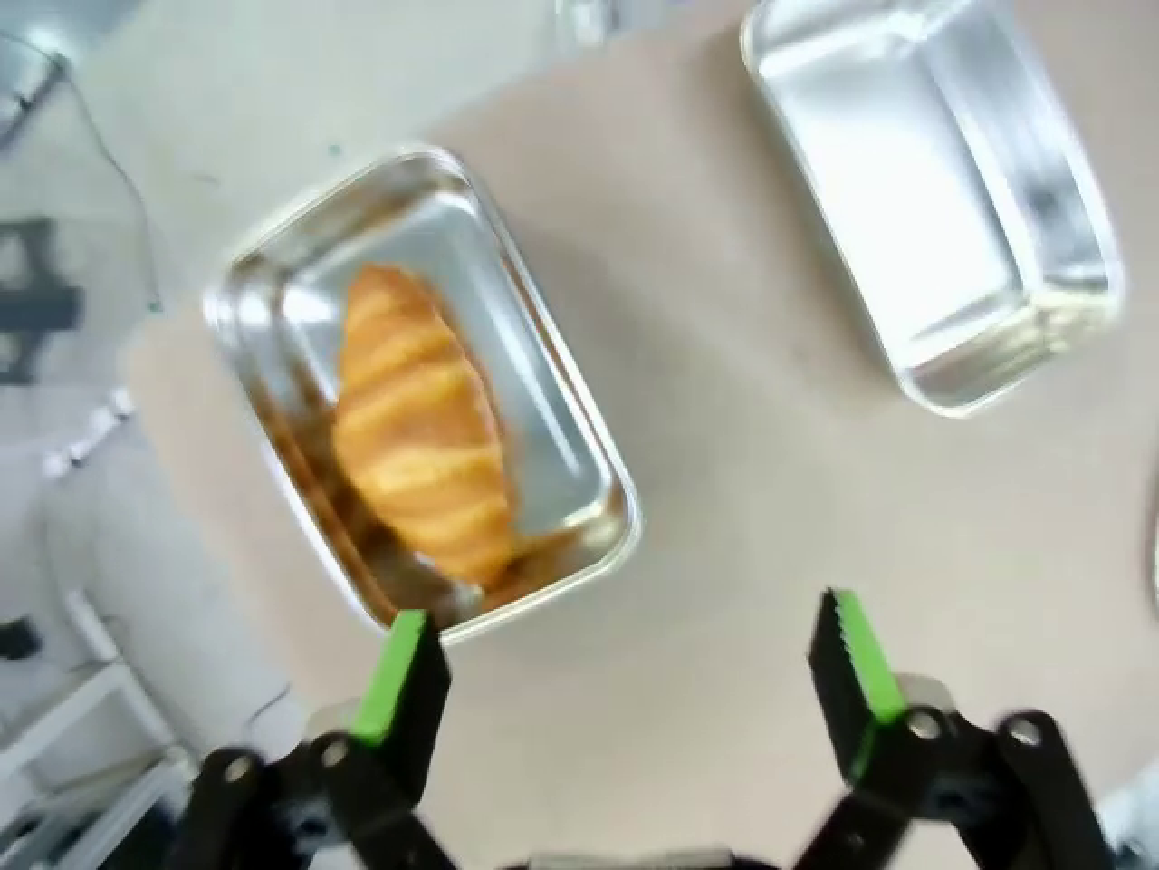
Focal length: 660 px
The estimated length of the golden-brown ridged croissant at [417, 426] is 130 millimetres.
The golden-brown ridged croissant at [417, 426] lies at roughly 251 millimetres from the camera.
